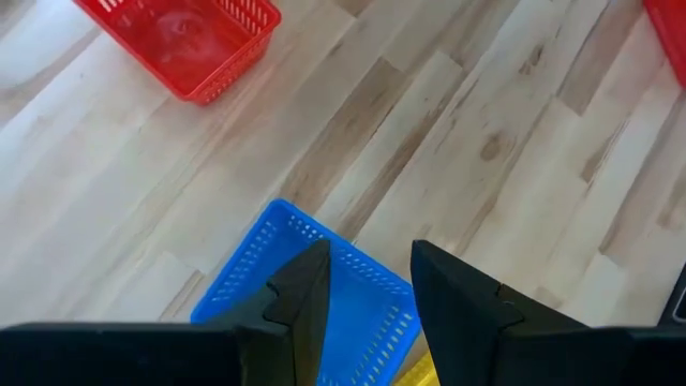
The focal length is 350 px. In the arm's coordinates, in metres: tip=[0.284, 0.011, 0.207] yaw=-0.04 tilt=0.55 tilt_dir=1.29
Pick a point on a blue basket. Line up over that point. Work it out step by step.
Blue basket: pixel (372, 327)
Spot straight below the gripper: (323, 259)
Error right in the picture ≈ 0.048 m
Error up in the picture ≈ -0.063 m
Picture right, in the arm's axes = (cos(yaw), sin(yaw)) = (cos(-0.04), sin(-0.04)) = (0.999, -0.040)
Picture up, in the arm's axes = (-sin(yaw), cos(yaw)) = (0.040, 0.999)
Move = error right * picture right + error up * picture up = 0.048 * (0.999, -0.040) + (-0.063) * (0.040, 0.999) = (0.045, -0.065) m
Target = tip + move = (0.284, 0.011) + (0.045, -0.065) = (0.329, -0.054) m
Distance to move = sqrt(0.045^2 + (-0.065)^2) = 0.079 m
Lined up already (within 0.02 m)? 0.079 >= 0.02, so no
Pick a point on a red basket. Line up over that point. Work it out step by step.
Red basket: pixel (196, 41)
Spot straight below the gripper: (323, 259)
Error right in the picture ≈ -0.129 m
Error up in the picture ≈ 0.210 m
Picture right, in the arm's axes = (cos(yaw), sin(yaw)) = (cos(-0.04), sin(-0.04)) = (0.999, -0.040)
Picture up, in the arm's axes = (-sin(yaw), cos(yaw)) = (0.040, 0.999)
Move = error right * picture right + error up * picture up = -0.129 * (0.999, -0.040) + 0.210 * (0.040, 0.999) = (-0.120, 0.215) m
Target = tip + move = (0.284, 0.011) + (-0.120, 0.215) = (0.164, 0.226) m
Distance to move = sqrt((-0.120)^2 + 0.215^2) = 0.246 m
Lined up already (within 0.02 m)? 0.246 >= 0.02, so no
